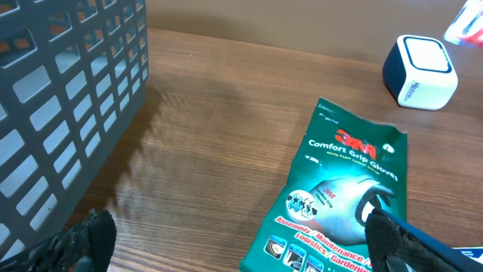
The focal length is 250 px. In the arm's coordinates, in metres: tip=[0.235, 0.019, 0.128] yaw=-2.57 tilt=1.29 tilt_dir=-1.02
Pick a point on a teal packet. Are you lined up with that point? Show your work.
Teal packet: pixel (346, 180)
Where the gripper would land, going straight down: below the image
Offset right in the image ≈ 0.128 m
Offset up in the image ≈ 0.120 m
Image right, in the arm's axes = (cos(yaw), sin(yaw)) = (cos(-2.57), sin(-2.57)) = (-0.841, -0.541)
Image up, in the arm's axes = (-sin(yaw), cos(yaw)) = (0.541, -0.841)
Move = offset right * image right + offset up * image up = 0.128 * (-0.841, -0.541) + 0.120 * (0.541, -0.841) = (-0.043, -0.170) m
Target = tip + move = (0.235, 0.019) + (-0.043, -0.170) = (0.192, -0.151) m
Distance to move = sqrt((-0.043)^2 + (-0.170)^2) = 0.175 m
Lined up (within 0.02 m)? 0.175 >= 0.02, so no
